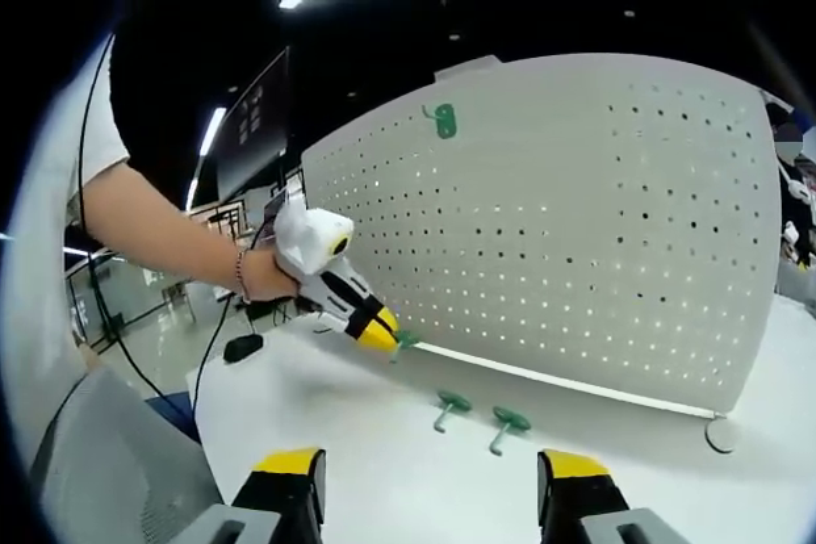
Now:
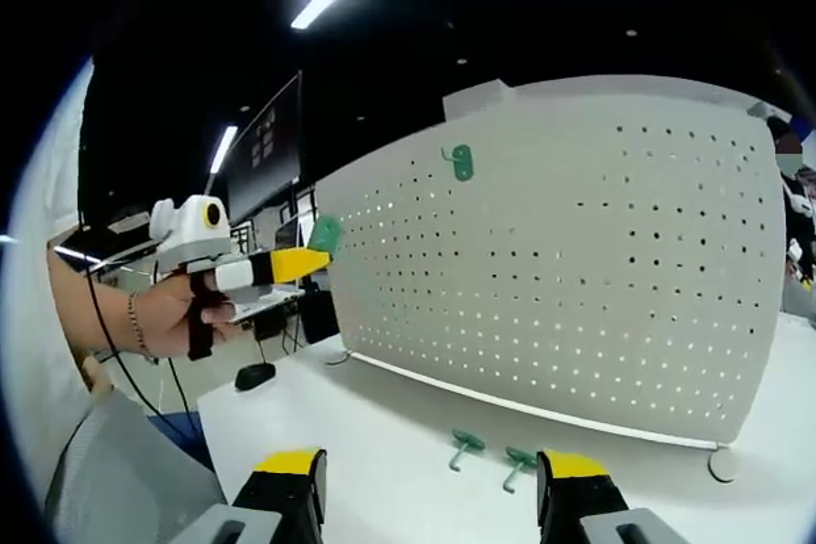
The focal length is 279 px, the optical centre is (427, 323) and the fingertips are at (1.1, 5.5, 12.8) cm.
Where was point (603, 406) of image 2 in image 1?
[594, 367]
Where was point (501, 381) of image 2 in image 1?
[487, 341]
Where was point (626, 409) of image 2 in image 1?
[618, 370]
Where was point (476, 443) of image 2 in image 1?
[462, 404]
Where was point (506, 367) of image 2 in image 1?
[493, 326]
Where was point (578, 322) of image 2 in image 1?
[567, 277]
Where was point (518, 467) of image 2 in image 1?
[505, 428]
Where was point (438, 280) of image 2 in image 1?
[422, 239]
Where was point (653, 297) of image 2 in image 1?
[649, 252]
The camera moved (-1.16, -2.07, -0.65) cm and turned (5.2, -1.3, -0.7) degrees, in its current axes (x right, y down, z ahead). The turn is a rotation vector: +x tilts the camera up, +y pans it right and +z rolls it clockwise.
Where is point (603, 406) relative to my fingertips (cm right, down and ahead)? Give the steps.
Match in image 1: (594, 367)
Lens distortion: too large to triangulate
Depth by eye: about 26.8 cm
Right of the camera: about 20.7 cm
Down from the camera: about 9.8 cm
From the fingertips = (right, down, depth) - fingertips = (20.7, 9.8, 26.8) - (1.1, 5.5, 12.8) = (19.6, 4.3, 14.0) cm
Between the fingers? no
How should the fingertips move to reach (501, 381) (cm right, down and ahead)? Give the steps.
Match in image 1: (487, 341)
Lens distortion: too large to triangulate
Depth by eye: about 35.5 cm
Right of the camera: about 9.8 cm
Down from the camera: about 7.8 cm
From the fingertips = (right, down, depth) - fingertips = (9.8, 7.8, 35.5) - (1.1, 5.5, 12.8) = (8.7, 2.3, 22.7) cm
Between the fingers? no
